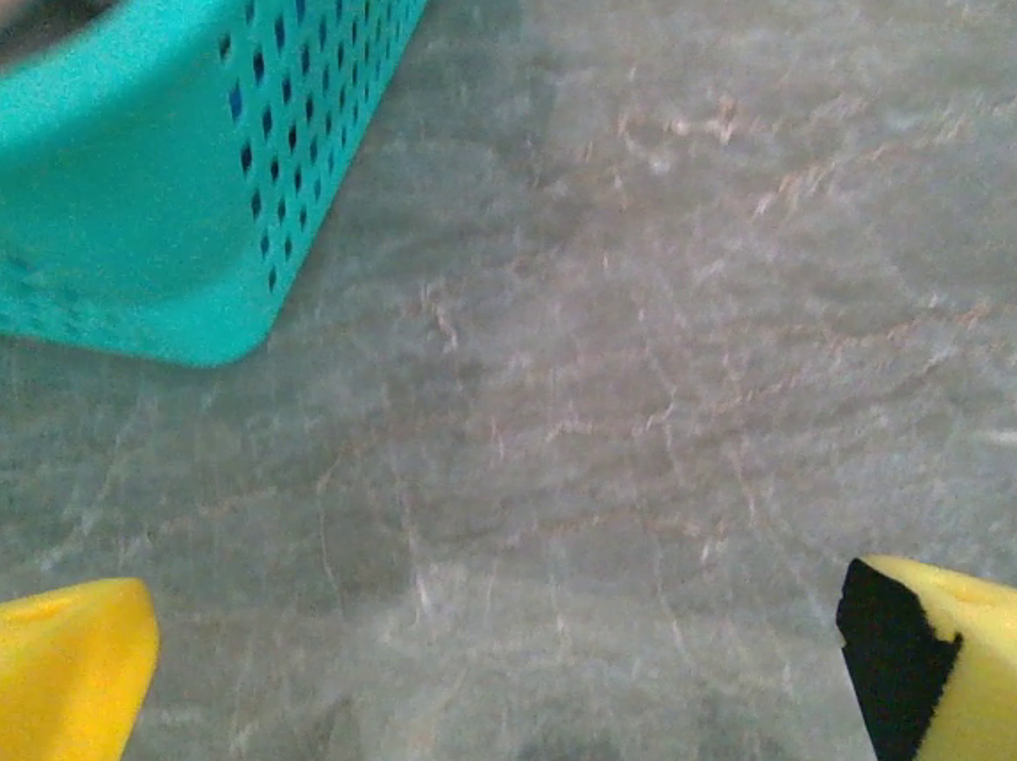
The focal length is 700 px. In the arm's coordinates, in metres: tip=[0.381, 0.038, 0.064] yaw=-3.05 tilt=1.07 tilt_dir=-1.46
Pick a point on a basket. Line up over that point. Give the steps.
Basket: pixel (178, 197)
Going straight down, the gripper lands at: (506, 670)
Error right in the image: about -0.052 m
Error up in the image: about 0.060 m
Image right, in the arm's axes = (cos(yaw), sin(yaw)) = (cos(-3.05), sin(-3.05)) = (-0.996, -0.091)
Image up, in the arm's axes = (-sin(yaw), cos(yaw)) = (0.091, -0.996)
Move = error right * image right + error up * image up = -0.052 * (-0.996, -0.091) + 0.060 * (0.091, -0.996) = (0.057, -0.055) m
New position = tip + move = (0.381, 0.038) + (0.057, -0.055) = (0.438, -0.017) m
Length of the move = sqrt(0.057^2 + (-0.055)^2) = 0.079 m
Already lined up (within 0.02 m)? 0.079 >= 0.02, so no
